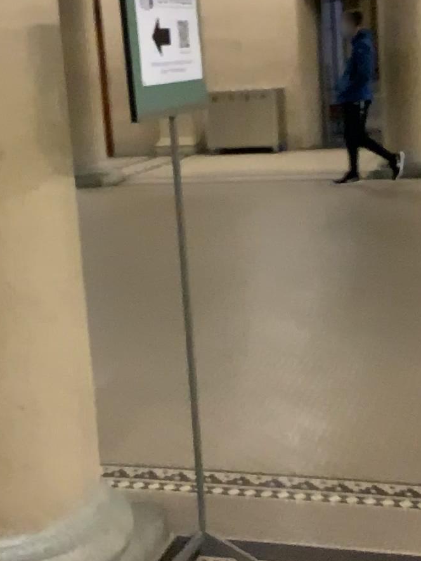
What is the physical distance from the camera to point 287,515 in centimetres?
355

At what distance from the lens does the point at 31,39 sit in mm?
2723

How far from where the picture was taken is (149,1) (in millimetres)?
2691

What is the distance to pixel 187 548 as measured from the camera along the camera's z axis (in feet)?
11.0

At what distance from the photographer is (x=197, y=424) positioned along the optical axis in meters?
4.51

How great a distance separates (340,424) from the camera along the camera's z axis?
4327 mm

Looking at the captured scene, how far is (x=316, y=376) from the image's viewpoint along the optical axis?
16.2 feet
